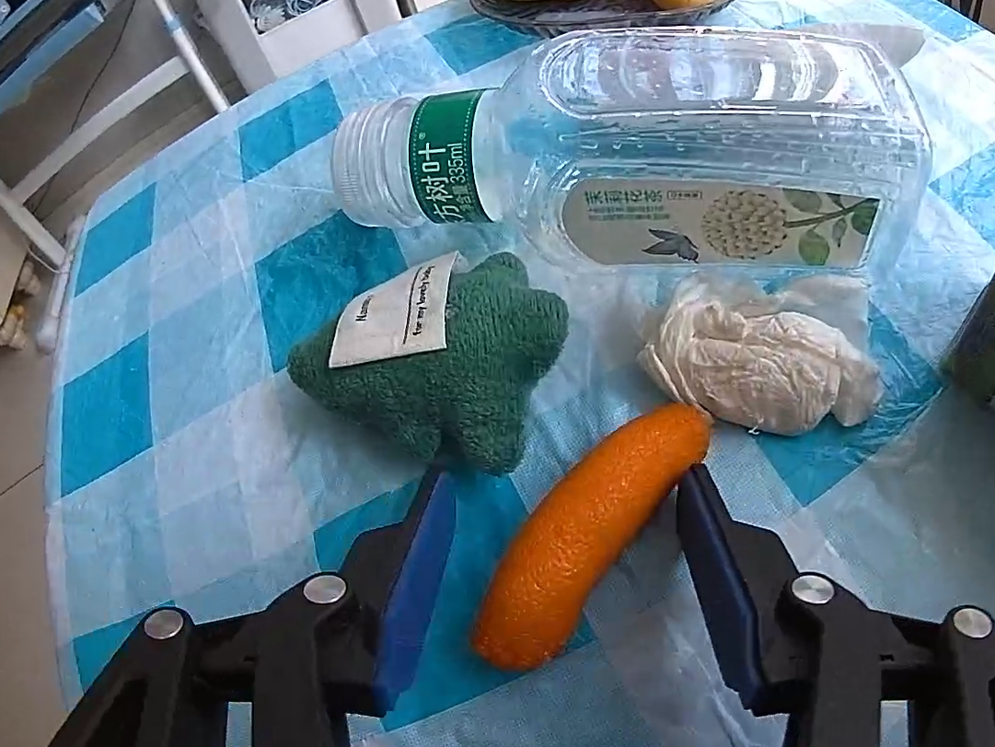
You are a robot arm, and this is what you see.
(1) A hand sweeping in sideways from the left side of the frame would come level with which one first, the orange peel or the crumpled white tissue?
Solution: the orange peel
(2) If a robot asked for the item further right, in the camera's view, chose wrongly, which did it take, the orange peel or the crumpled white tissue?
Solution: the orange peel
